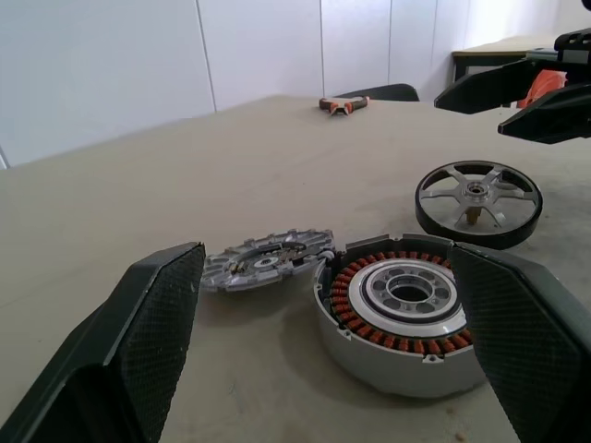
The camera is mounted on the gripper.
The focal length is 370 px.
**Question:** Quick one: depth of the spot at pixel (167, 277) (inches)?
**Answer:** Around 3.0 inches.

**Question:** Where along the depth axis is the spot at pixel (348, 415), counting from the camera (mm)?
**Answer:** Depth: 144 millimeters.

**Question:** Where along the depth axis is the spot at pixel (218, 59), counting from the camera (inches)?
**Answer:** About 29.2 inches.

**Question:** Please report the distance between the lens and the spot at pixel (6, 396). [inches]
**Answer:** I'd estimate 6.6 inches.

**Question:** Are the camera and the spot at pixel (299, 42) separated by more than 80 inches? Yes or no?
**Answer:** no

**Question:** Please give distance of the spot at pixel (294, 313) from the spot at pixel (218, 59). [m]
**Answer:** My estimate is 0.687 meters.

